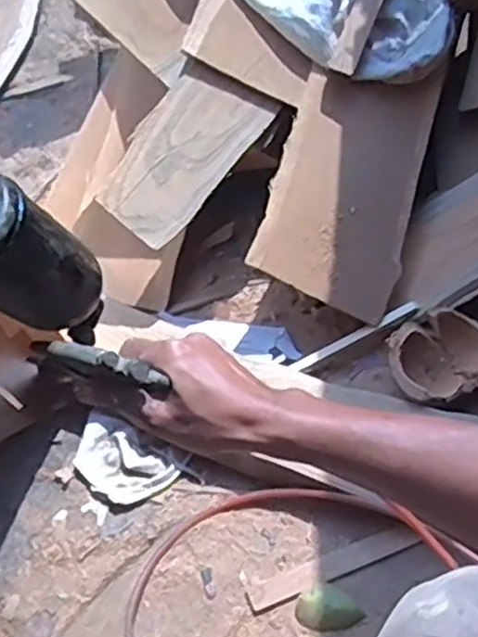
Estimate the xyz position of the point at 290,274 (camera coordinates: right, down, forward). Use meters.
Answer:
(0.067, -0.053, 0.898)

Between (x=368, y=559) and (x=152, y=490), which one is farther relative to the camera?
(x=152, y=490)

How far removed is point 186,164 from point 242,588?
508mm

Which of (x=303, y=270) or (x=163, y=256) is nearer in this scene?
(x=303, y=270)

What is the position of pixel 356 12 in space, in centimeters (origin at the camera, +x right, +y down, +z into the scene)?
(15.4, -39.0, 93.4)

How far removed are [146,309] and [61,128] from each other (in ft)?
1.234

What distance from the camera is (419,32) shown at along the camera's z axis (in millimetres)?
964

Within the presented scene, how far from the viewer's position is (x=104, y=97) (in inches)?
42.68

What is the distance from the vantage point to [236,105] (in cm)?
93.0

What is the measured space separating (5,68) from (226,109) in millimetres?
480

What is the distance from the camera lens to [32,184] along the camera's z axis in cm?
113.4

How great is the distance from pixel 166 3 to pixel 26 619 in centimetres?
74.9

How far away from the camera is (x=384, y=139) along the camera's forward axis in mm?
946

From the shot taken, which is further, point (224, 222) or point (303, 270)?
point (224, 222)

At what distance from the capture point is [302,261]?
89.7 centimetres

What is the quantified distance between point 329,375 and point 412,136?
0.344 m

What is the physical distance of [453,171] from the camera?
1025mm

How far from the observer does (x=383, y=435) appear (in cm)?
48.9

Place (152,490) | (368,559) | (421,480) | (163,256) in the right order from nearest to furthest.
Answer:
(421,480) → (368,559) → (152,490) → (163,256)

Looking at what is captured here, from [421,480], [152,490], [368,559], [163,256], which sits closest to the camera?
[421,480]

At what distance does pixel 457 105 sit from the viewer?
1006 millimetres

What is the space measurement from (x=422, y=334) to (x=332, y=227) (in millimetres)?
177

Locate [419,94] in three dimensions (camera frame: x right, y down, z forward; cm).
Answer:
(24.7, -30.4, 97.7)
